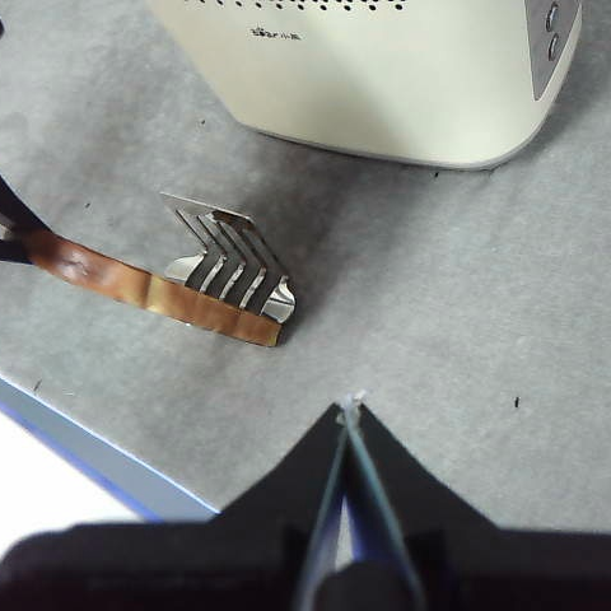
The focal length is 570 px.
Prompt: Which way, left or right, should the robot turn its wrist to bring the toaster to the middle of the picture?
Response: right

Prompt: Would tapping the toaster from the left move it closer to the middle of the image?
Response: no

